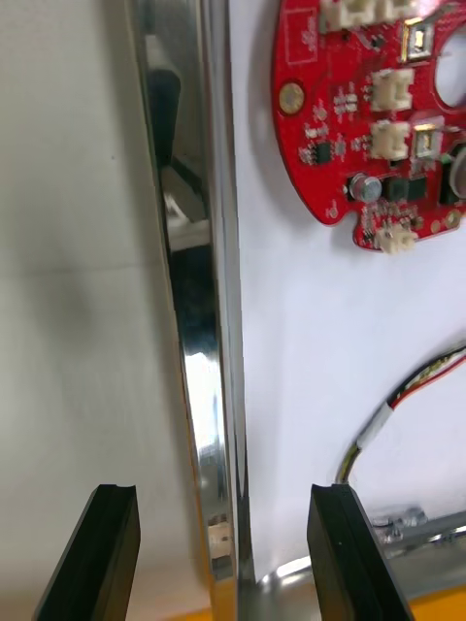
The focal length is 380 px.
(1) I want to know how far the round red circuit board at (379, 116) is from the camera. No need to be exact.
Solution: The depth at the round red circuit board at (379, 116) is 100 mm.
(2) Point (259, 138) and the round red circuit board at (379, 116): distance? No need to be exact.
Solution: The real-world distance between point (259, 138) and the round red circuit board at (379, 116) is approximately 32 mm.
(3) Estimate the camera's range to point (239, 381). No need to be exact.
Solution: From the lens, point (239, 381) is about 141 mm away.
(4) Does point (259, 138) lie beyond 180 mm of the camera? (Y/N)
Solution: N
